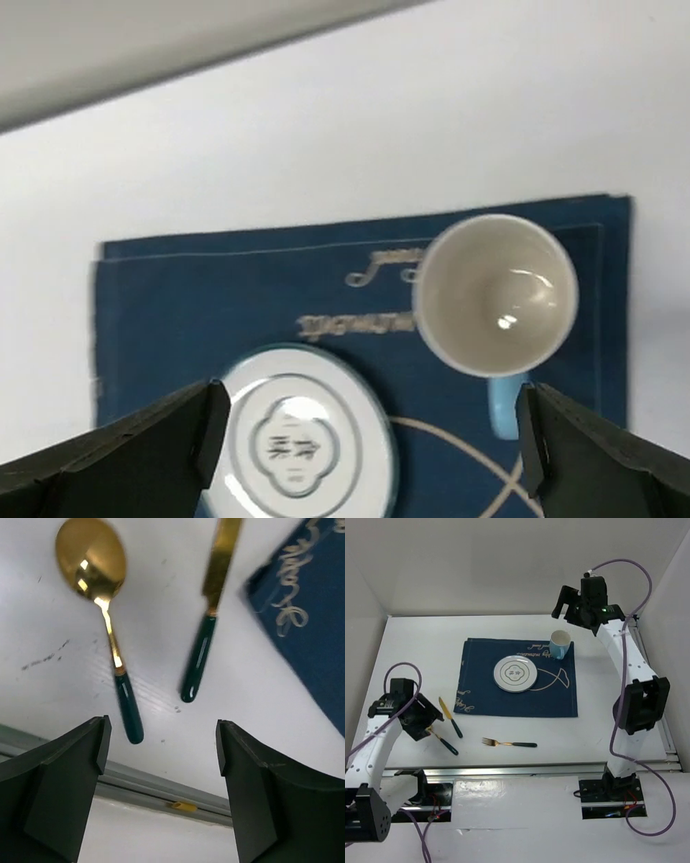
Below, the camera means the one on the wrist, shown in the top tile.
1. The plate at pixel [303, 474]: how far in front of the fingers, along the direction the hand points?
0.102 m.
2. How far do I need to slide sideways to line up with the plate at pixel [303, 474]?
0.063 m left.
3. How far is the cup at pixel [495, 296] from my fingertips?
0.233 m.
